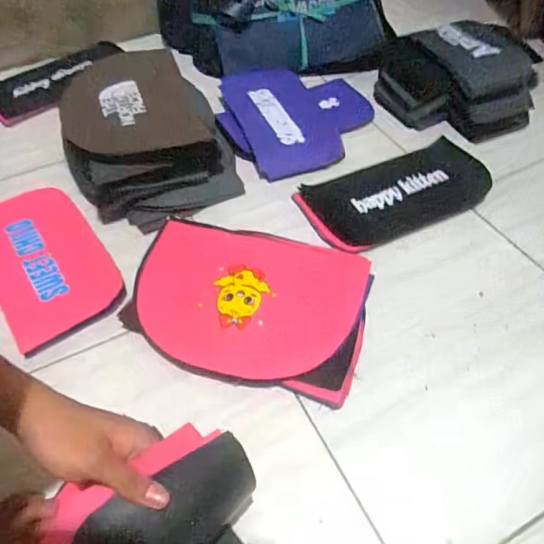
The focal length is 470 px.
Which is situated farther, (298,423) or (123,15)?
(123,15)

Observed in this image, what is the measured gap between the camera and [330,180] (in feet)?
2.54

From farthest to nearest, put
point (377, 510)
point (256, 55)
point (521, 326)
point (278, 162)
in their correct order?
point (256, 55) → point (278, 162) → point (521, 326) → point (377, 510)

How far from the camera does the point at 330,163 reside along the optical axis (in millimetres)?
813

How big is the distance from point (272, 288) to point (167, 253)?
15.5 cm

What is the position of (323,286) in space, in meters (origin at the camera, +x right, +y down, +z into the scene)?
(0.065, 0.019, 0.584)

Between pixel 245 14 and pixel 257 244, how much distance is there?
54.7 cm

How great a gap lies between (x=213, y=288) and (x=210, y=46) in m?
0.65

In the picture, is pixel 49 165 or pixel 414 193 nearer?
pixel 414 193

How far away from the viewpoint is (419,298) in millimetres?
625

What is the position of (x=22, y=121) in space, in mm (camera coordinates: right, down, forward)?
(-479, -289, 893)

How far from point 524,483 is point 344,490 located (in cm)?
19.5

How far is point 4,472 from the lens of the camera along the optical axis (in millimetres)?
553

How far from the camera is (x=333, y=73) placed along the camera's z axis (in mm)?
1006

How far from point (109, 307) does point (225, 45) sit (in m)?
0.66

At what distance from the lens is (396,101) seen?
36.25 inches

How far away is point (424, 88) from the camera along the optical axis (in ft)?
2.97

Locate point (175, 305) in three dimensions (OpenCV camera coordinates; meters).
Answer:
(-0.120, 0.042, 0.576)

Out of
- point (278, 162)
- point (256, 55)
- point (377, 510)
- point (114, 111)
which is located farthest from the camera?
point (256, 55)

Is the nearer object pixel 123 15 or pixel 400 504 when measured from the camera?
pixel 400 504

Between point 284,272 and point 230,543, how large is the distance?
12.17 inches

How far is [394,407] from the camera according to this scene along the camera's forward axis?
54.3 cm

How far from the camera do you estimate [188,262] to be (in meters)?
0.62
